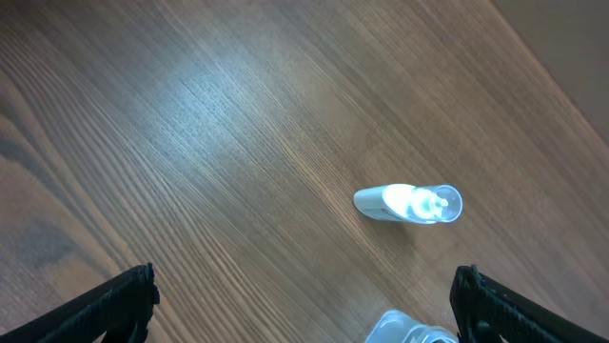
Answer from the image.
<question>What's the white bottle seen at <396, 203>'s width? No need to be exact.</question>
<answer>~3 cm</answer>
<question>What's the camera depth reading for the white bottle seen at <396, 203>? No need to be exact.</question>
<answer>~28 cm</answer>
